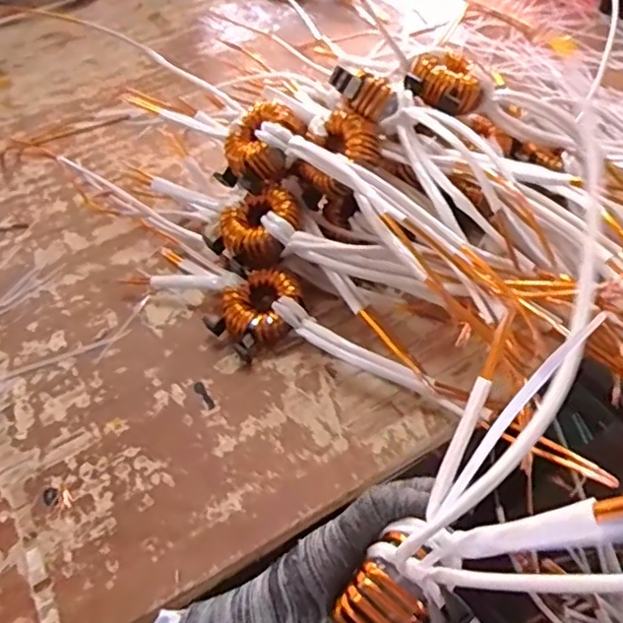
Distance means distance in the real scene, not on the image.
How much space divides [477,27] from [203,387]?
0.761 metres

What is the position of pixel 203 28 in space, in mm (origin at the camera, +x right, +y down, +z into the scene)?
(-182, -475, 1037)

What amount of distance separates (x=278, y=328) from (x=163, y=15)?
2.479 feet

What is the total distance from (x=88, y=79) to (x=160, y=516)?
2.436 ft

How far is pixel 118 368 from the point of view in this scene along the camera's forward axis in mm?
592

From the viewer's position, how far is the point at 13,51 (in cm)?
101.4

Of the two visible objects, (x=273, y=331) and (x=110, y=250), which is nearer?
(x=273, y=331)

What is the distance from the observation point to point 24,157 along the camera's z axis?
2.674 feet

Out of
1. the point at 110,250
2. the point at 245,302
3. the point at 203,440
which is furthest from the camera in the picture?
the point at 110,250

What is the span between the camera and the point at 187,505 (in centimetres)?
49.6

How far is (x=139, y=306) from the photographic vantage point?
640mm

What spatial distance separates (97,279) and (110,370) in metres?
0.132

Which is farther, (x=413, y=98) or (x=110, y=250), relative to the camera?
(x=110, y=250)

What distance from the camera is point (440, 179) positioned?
56.2cm

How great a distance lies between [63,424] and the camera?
0.551 metres

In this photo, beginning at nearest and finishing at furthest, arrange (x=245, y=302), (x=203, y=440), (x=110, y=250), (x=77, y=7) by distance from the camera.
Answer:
(x=203, y=440) < (x=245, y=302) < (x=110, y=250) < (x=77, y=7)

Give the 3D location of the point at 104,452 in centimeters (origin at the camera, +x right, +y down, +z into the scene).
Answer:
(-17.8, 12.1, 53.2)

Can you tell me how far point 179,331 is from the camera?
2.037ft

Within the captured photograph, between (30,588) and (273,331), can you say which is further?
(273,331)

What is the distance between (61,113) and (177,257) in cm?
37.7

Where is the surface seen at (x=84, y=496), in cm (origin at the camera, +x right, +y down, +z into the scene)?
(-18.6, 15.2, 50.5)

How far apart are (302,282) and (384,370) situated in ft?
0.458

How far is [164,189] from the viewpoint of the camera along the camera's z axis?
2.076 ft
